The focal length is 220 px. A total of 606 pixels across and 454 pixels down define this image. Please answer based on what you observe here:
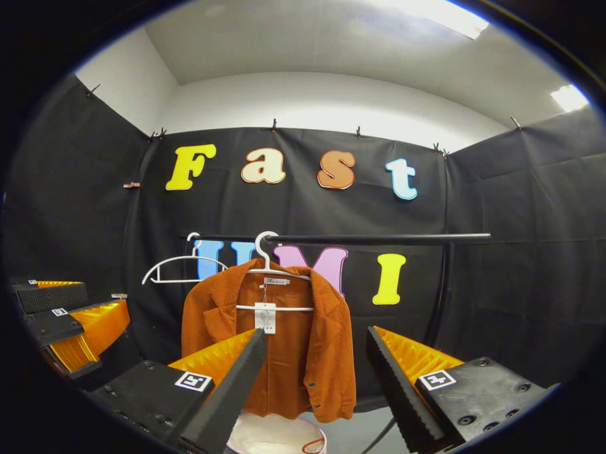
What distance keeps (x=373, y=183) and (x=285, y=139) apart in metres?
0.581

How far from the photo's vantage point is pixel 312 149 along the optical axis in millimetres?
1124

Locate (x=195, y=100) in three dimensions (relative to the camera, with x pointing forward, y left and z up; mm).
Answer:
(1155, 822, 1078)

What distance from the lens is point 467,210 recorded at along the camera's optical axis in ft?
3.192

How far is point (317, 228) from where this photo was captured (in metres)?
1.025

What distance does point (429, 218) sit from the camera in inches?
42.22

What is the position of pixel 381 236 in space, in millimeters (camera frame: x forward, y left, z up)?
(319, -124, -17)

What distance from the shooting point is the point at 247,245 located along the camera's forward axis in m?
0.989

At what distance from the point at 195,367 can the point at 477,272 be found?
4.064ft

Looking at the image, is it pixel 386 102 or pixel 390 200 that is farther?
pixel 386 102

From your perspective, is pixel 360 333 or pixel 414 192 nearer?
pixel 360 333

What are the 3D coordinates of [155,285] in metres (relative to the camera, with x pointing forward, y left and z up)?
(0.864, 0.769, -0.332)

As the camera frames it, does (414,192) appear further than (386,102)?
No

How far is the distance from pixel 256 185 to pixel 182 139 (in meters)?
0.616

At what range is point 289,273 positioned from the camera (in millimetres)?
459

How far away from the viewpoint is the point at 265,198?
1.051 metres

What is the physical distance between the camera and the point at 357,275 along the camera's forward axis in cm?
96.6

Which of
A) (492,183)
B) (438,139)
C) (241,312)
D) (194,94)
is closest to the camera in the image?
(241,312)

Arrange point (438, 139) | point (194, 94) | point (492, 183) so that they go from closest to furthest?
point (492, 183) → point (194, 94) → point (438, 139)

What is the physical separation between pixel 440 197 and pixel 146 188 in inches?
68.75

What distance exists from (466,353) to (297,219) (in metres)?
1.272

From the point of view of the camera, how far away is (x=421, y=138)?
1.294 m

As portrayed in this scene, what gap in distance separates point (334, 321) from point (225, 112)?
1.514 m
